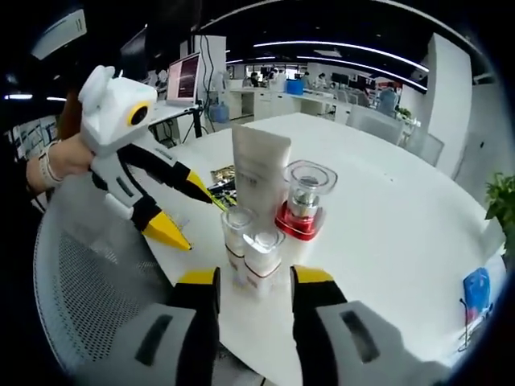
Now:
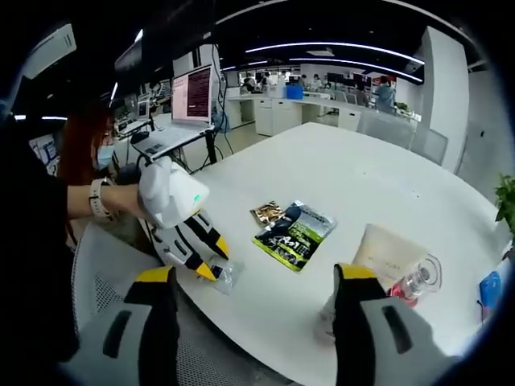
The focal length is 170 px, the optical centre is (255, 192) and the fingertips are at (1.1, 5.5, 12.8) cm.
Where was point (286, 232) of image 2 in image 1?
[233, 187]
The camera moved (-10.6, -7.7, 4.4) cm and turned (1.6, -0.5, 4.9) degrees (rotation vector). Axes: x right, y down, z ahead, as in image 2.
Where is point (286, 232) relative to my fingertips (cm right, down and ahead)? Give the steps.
Match in image 1: (233, 187)
Lens distortion: small
Corrected for the turn = (233, 187) rotated by (-1.6, 0.5, -4.9) degrees = (234, 194)
Disparity in x = 234 − 286 = -52 px
Pixels from centre = 234 − 255 = -21 px
Depth = (focal length × move right − pixels from centre × move ahead) / disparity = (170 × (-10.6) − (-21) × 4.4) / (-52) = (-1802 − (-92.4)) / (-52) = -1709.6 / (-52) = 32.9 cm
Right of the camera ≈ 6.0 cm
Down from the camera ≈ 8.1 cm
From the fingertips = (right, down, depth) − fingertips = (6.0, 8.1, 32.9) − (1.1, 5.5, 12.8) = (4.9, 2.6, 20.1) cm
Is that point where the fingertips would close? no
